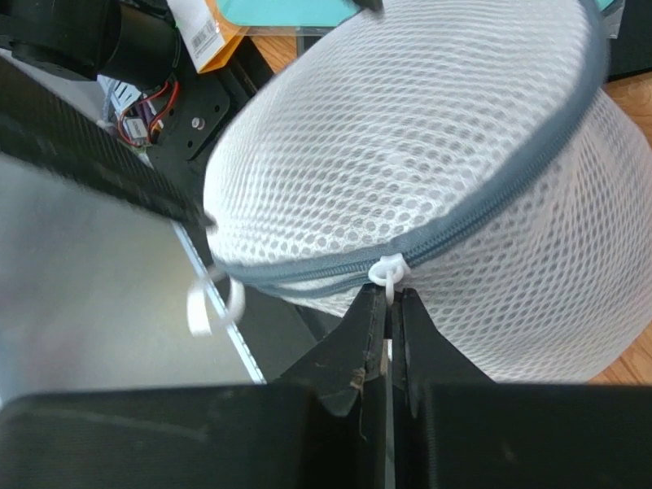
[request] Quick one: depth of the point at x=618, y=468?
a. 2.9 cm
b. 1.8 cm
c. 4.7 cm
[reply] a. 2.9 cm
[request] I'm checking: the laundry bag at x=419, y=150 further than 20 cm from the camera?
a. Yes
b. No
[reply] b. No
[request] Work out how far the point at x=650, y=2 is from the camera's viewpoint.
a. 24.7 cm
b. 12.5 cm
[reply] a. 24.7 cm
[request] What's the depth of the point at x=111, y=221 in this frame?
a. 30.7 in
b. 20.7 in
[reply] b. 20.7 in
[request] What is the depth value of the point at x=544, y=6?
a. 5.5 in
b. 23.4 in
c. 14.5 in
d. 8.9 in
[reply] a. 5.5 in
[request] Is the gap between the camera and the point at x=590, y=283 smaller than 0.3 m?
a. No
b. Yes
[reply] b. Yes
